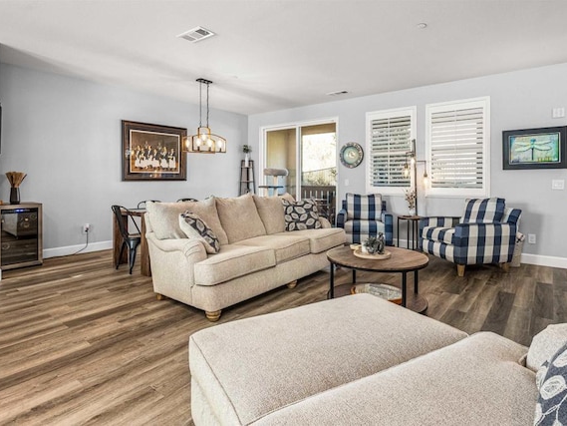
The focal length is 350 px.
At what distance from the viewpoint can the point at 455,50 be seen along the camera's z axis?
12.8ft

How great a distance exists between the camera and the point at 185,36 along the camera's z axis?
3.57 meters

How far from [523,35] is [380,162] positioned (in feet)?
8.90

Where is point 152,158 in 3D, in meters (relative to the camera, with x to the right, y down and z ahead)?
(-2.22, -0.93, 5.99)

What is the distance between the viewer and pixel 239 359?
117cm

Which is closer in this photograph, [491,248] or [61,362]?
[61,362]

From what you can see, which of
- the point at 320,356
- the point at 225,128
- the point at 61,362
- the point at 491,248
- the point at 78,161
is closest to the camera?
the point at 320,356

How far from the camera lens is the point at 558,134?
428 centimetres

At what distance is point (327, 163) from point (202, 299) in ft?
14.8

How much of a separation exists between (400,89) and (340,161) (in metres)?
1.55

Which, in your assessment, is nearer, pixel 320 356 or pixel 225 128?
pixel 320 356

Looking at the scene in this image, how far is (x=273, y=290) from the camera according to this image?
11.4 ft

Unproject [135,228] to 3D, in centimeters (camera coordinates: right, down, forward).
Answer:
(-246, 27, 586)

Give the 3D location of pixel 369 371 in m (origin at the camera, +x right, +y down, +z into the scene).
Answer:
(0.28, 0.53, 1.15)

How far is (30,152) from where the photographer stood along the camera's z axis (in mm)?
4737

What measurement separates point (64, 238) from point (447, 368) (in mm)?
5484

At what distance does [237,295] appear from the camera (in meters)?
2.93

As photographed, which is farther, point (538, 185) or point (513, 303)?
point (538, 185)

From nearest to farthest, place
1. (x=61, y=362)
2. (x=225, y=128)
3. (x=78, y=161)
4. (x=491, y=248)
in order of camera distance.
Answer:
(x=61, y=362), (x=491, y=248), (x=78, y=161), (x=225, y=128)

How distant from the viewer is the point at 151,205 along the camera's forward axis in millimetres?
3254

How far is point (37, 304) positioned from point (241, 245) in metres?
1.83

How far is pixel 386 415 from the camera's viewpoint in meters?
0.81

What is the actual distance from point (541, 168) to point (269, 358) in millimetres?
4812
